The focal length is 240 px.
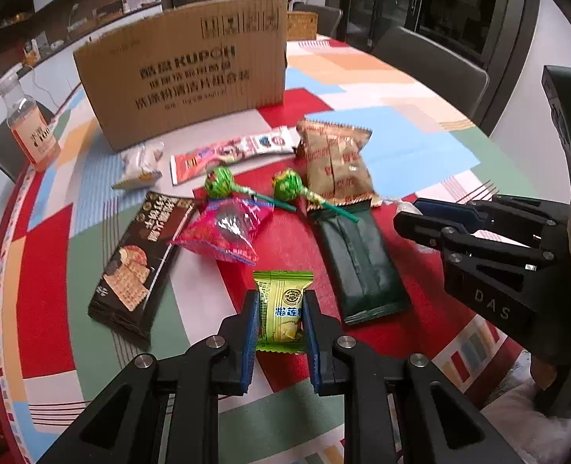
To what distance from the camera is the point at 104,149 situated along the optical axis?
245mm

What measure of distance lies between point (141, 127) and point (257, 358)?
0.270 meters

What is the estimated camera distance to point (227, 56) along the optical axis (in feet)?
0.660

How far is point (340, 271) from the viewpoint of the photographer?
15.6 centimetres

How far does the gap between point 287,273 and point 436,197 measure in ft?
0.610

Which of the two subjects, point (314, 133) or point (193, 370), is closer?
point (193, 370)

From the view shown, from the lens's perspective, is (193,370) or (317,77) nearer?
(193,370)

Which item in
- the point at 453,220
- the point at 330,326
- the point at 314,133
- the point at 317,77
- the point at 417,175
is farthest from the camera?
the point at 317,77

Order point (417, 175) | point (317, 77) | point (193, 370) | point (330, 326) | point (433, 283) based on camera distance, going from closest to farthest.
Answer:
point (193, 370), point (330, 326), point (433, 283), point (417, 175), point (317, 77)

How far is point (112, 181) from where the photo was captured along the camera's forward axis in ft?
0.692

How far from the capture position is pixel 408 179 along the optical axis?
220 mm

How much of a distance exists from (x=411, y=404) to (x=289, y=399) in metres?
0.092

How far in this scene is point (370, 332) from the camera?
0.142 m

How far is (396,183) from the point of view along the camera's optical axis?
0.710ft

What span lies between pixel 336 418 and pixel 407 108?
1.339 ft

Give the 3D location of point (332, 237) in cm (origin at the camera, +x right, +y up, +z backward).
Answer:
(3.4, -0.4, -16.9)

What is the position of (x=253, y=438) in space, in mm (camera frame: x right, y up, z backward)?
(-18, -123, -103)

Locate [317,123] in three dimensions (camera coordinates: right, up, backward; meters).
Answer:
(0.028, 0.095, -0.195)

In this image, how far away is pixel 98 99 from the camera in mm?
167

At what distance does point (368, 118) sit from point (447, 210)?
0.197m

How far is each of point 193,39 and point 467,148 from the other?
15.43 inches

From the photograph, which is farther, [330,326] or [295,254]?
[295,254]

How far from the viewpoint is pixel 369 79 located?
37.2 cm
